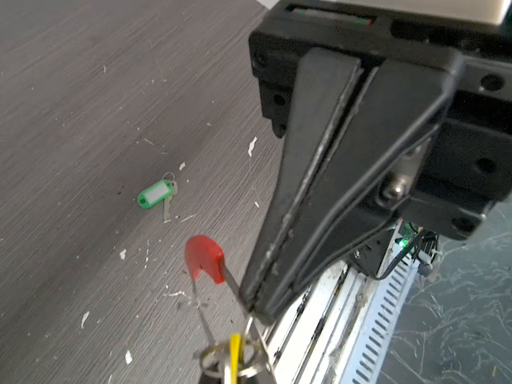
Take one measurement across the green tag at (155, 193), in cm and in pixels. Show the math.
Physical size ≈ 5.0 cm
Opposite edges: (138, 204), (172, 183)
Size in pixels = √((172 − 138)² + (204 − 183)²) = 40 px
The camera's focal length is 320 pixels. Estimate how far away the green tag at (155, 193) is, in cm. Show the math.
Distance from the camera = focal length × physical size / size in pixels = 320 × 5.0 / 40 = 40.0 cm
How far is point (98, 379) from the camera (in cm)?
31.9
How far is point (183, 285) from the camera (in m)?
0.374
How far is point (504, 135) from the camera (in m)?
0.099
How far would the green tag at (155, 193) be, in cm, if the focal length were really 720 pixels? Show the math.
Distance from the camera = focal length × physical size / size in pixels = 720 × 5.0 / 40 = 90.0 cm
